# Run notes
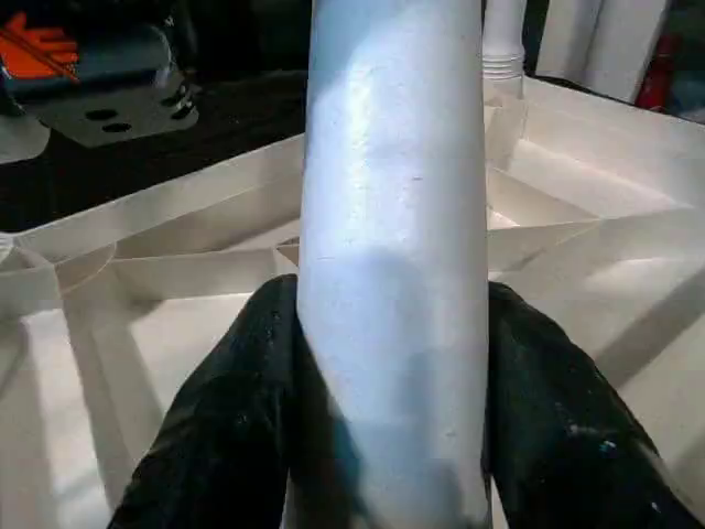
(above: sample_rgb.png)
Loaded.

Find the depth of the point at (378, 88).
Approximately 3 inches.
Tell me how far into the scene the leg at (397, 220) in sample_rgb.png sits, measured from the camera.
That's 3 inches.
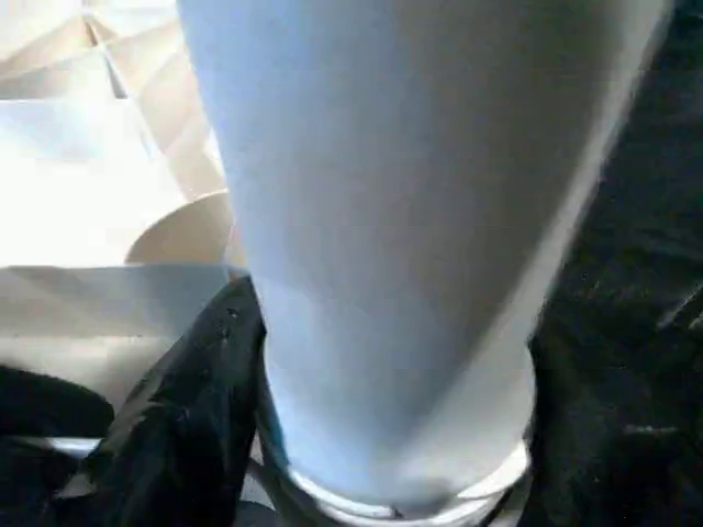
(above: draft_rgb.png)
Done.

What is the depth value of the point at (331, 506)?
3 inches.
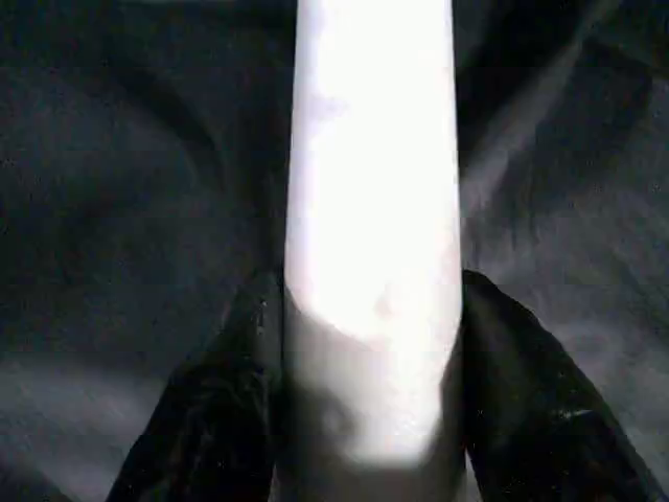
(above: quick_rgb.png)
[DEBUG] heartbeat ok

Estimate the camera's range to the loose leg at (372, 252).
3 inches from the camera.
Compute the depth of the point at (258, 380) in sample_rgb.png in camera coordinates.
About 3 inches from the camera.
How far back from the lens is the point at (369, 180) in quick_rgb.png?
I'd say 3 inches.
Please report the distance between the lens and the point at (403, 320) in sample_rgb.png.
That's 3 inches.
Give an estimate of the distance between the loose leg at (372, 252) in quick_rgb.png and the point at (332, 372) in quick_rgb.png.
About 1 inch apart.
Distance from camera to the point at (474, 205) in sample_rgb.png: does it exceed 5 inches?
no
